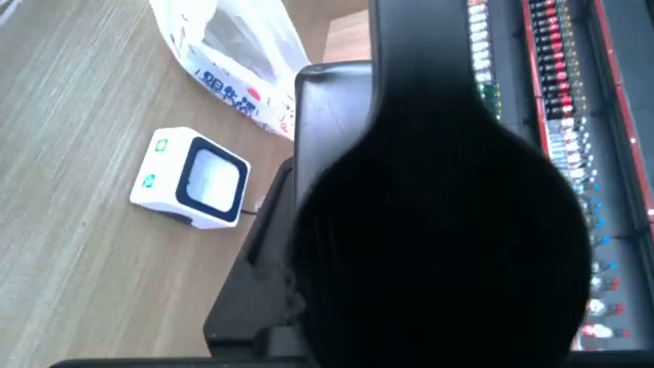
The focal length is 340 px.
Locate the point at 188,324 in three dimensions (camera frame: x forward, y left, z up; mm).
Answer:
(411, 170, -176)

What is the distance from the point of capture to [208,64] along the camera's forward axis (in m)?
0.444

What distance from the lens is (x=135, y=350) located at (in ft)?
1.167

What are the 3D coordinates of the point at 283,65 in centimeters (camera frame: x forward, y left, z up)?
(61.0, 7.7, 21.4)

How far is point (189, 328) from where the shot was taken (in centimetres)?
41.2

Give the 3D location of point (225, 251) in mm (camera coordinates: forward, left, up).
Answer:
(471, 142, -97)

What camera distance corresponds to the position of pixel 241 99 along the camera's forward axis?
1.646 feet

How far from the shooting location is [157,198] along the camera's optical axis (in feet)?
1.181

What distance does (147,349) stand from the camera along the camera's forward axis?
0.367 m

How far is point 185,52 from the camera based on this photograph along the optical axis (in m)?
0.431

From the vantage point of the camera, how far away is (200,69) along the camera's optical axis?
1.473 ft

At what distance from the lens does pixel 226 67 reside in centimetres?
45.3
